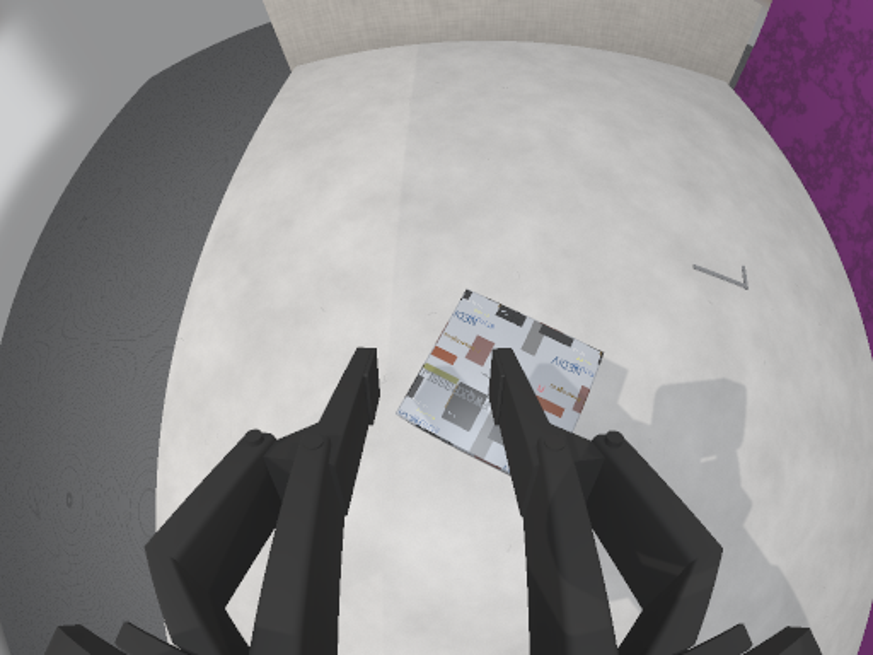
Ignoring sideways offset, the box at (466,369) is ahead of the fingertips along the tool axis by 2.6 centimetres.
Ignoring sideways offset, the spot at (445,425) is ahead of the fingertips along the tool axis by 0.9 centimetres.
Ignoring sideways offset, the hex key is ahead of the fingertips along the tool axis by 11.4 centimetres.
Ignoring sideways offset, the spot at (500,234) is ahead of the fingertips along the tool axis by 15.6 centimetres.
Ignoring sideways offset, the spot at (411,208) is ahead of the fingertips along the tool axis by 18.2 centimetres.
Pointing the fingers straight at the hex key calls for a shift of 24.2 centimetres to the right and 1.3 centimetres up.
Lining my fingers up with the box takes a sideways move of 1.4 centimetres to the right.
